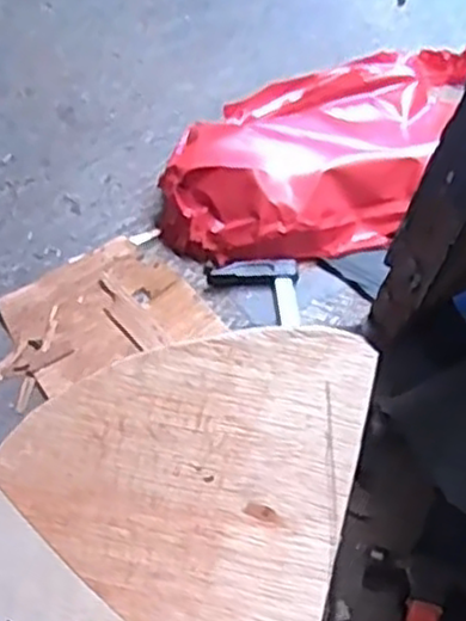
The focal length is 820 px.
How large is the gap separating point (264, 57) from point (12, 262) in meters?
0.332

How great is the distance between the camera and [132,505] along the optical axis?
11.77 inches

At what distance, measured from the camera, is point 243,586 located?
0.294m

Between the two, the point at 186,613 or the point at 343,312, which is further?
the point at 343,312

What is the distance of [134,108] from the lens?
0.826 m

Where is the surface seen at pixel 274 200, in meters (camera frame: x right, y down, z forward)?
(0.032, -0.088, 0.716)

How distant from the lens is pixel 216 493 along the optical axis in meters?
0.300

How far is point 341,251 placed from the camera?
0.748 meters

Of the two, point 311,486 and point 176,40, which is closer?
point 311,486

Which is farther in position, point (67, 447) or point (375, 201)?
point (375, 201)

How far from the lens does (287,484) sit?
0.988ft

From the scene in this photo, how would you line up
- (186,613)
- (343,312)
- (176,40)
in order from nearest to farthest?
1. (186,613)
2. (343,312)
3. (176,40)

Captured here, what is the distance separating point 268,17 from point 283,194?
26.7 centimetres

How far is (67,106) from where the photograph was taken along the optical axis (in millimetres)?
824

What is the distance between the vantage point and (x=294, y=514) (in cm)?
30.0

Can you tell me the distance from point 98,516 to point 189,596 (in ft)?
0.149

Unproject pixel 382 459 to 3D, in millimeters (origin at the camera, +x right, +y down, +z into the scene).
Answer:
(118, 118, 653)

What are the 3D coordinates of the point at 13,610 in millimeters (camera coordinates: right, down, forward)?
(-83, 113, 293)

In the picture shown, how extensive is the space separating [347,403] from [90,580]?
0.116 m

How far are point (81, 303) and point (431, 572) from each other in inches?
14.05

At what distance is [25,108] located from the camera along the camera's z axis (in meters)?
0.820

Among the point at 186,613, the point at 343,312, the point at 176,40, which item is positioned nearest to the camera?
the point at 186,613

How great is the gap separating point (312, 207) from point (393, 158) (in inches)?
3.17
